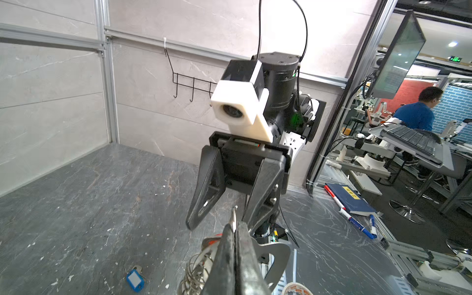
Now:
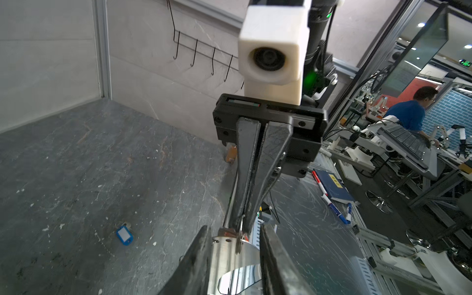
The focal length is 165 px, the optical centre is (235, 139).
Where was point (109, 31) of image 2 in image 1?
[115, 83]
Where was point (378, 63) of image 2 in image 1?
[364, 71]
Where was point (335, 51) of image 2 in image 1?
[322, 68]
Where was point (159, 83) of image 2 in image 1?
[162, 122]
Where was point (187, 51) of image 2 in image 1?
[186, 89]
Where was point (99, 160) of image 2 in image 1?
[108, 203]
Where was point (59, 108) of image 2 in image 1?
[70, 158]
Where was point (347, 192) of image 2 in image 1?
[366, 203]
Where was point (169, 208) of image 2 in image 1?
[180, 245]
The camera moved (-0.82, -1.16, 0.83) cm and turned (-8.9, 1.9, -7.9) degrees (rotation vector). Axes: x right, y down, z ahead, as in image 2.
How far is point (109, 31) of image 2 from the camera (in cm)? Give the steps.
Match in image 1: (115, 83)
Lens distortion: small, but non-square pixels can throw off triangulation
Depth ≈ 70.1 cm
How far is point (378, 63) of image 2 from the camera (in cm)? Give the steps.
Match in image 1: (364, 71)
Lens distortion: small
Without the rotation = (364, 71) rotated by (8.9, -1.9, 7.9) degrees = (374, 61)
Shift in x = 374 − 378 = -4 px, too small to triangulate
Depth ≈ 56.3 cm
